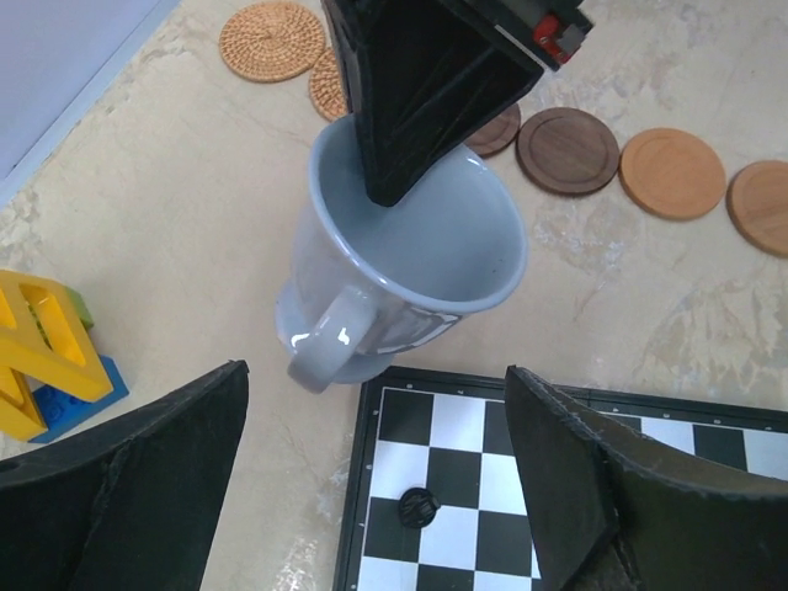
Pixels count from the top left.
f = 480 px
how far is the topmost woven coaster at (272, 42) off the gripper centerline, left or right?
Left by 0.112 m.
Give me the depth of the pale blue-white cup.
0.145 m.
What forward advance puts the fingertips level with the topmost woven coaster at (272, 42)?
0.405 m.
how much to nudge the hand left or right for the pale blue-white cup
Left by 0.005 m.
